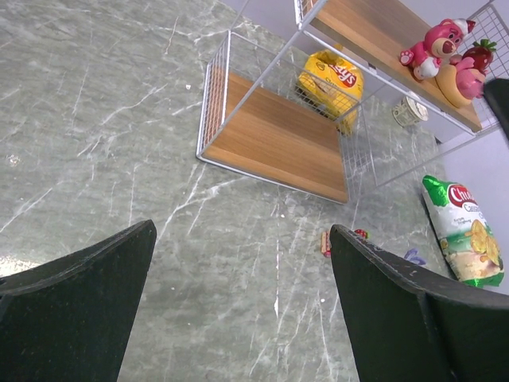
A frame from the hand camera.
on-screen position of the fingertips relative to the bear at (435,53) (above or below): Below.
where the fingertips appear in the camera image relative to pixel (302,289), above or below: Above.
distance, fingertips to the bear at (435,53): 31 cm.
